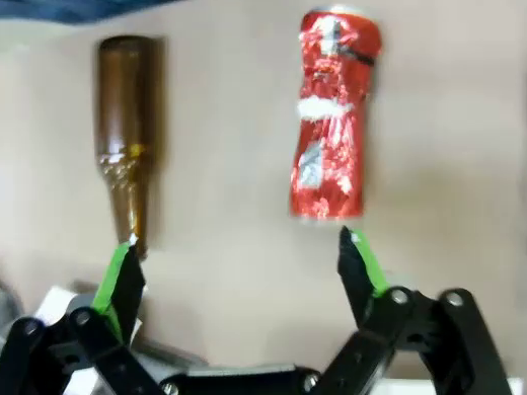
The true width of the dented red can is 4.3 cm.
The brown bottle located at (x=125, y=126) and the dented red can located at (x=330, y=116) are 16.5 cm apart.
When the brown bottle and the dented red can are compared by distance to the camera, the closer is the dented red can.
